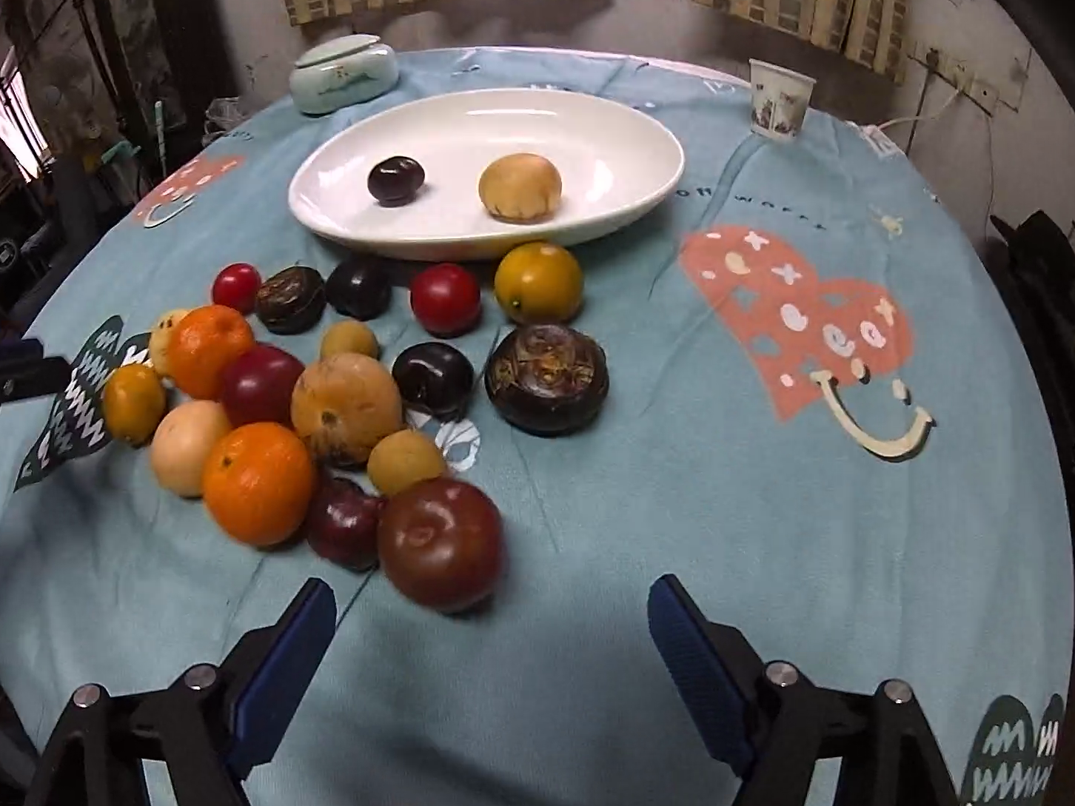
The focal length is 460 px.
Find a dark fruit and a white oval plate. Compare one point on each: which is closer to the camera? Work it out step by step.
Dark fruit: pixel (439, 530), depth ~ 12.2 cm
White oval plate: pixel (620, 162), depth ~ 25.2 cm
Comparison: 12.2 < 25.2
Closer to the camera: dark fruit
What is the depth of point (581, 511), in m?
0.16
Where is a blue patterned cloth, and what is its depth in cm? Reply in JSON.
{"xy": [526, 750], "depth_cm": 11.9}
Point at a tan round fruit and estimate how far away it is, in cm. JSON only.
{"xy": [192, 429], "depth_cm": 15.5}
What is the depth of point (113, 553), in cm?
15.7
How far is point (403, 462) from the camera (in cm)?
14.7
